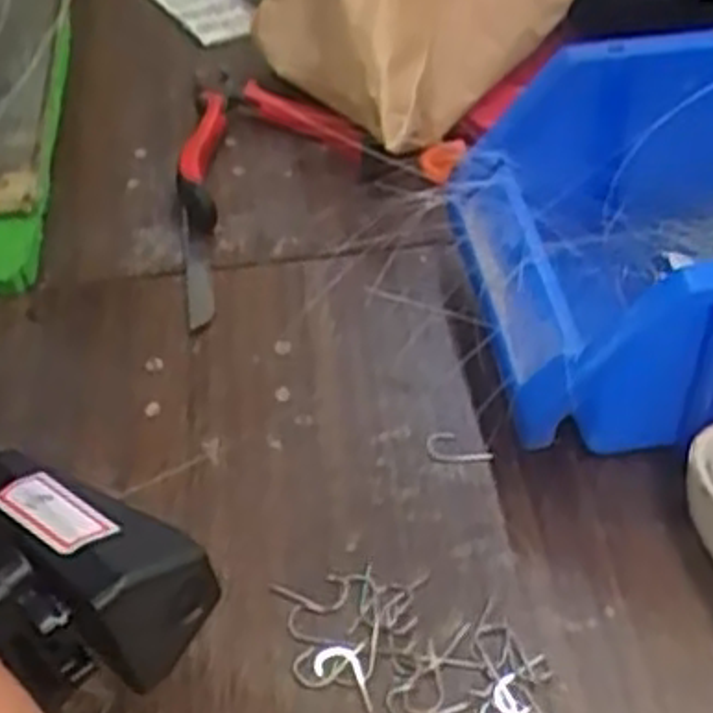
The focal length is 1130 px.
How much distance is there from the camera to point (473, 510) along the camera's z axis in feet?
1.134

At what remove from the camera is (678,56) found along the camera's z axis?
38.1 centimetres

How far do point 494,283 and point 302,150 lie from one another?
0.137 metres

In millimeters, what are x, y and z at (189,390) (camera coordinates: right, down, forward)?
(-57, 12, 384)

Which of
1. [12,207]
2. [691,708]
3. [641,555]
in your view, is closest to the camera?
[691,708]

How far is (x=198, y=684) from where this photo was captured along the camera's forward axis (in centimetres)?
30.3

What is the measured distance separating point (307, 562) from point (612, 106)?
0.182 m

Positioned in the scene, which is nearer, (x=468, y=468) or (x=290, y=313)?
(x=468, y=468)

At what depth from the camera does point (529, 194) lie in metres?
0.385

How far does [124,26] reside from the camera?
0.593 m

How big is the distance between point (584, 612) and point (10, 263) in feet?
0.797

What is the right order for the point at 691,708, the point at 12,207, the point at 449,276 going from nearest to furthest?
1. the point at 691,708
2. the point at 449,276
3. the point at 12,207

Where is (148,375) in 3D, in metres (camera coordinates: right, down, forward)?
(-0.072, 0.007, 0.389)

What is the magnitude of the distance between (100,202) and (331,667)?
24.2cm

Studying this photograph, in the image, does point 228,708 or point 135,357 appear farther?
point 135,357

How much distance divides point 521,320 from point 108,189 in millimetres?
205

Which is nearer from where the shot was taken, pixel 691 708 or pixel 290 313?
pixel 691 708

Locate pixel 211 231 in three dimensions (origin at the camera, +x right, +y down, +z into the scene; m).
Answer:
(-0.057, -0.049, 0.446)

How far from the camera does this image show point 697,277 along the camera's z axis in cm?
29.0

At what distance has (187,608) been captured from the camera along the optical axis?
0.840ft

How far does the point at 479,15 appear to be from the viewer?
416mm

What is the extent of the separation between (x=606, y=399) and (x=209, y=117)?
0.231 meters

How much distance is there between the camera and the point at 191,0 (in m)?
0.550
